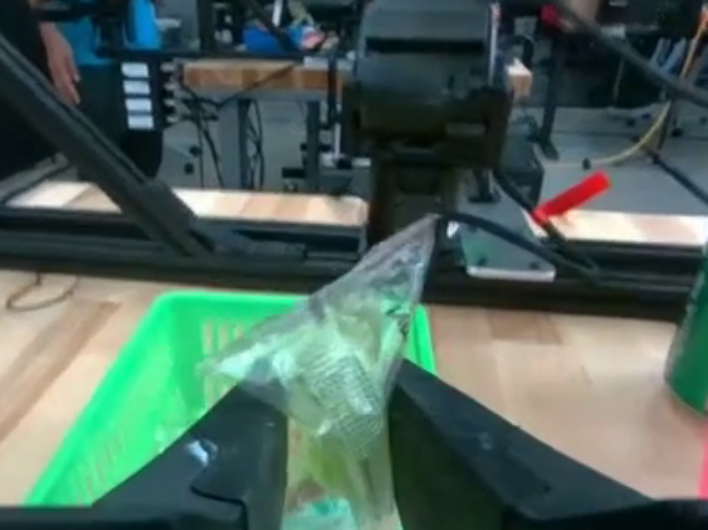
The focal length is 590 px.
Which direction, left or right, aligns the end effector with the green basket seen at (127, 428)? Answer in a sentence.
The side of the gripper that the green basket is on is the left.
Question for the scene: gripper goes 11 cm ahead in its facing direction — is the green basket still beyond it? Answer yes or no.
No.
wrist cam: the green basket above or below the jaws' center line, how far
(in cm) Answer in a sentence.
In the gripper's frame, the green basket sits relative to its pointing line, up or down, at 6.0 cm down.
